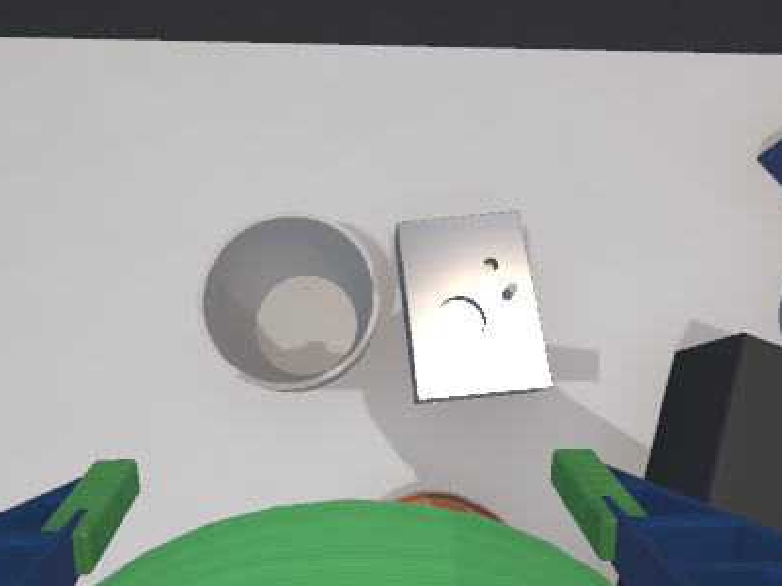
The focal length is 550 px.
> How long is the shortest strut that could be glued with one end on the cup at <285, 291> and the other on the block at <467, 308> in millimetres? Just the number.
15
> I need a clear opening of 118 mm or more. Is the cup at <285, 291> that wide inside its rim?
No
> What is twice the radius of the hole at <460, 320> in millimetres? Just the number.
23
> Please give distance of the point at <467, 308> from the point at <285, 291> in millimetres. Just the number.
91
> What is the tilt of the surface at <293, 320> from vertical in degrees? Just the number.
90
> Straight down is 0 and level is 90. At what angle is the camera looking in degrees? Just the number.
14
